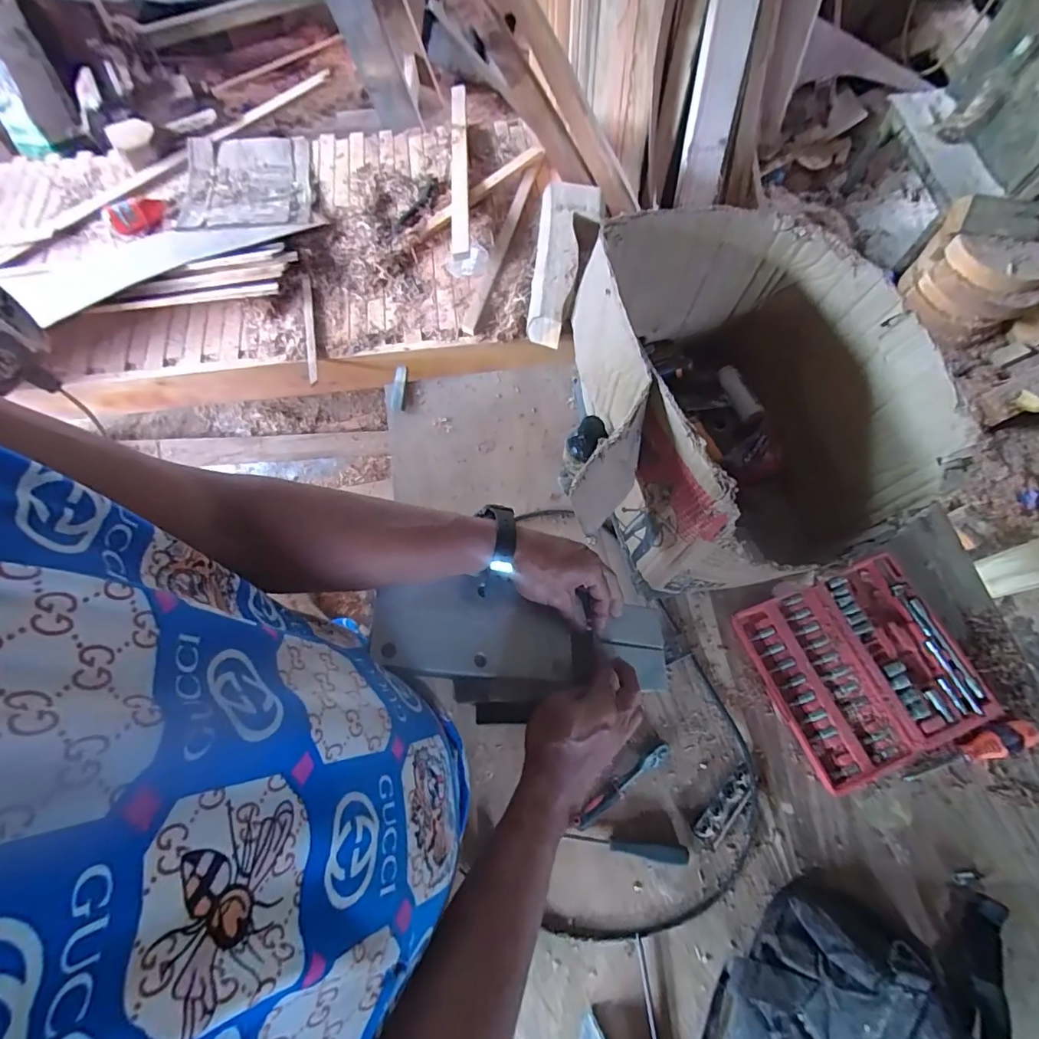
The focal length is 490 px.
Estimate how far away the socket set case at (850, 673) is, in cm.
65.3
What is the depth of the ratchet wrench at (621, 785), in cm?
60.0
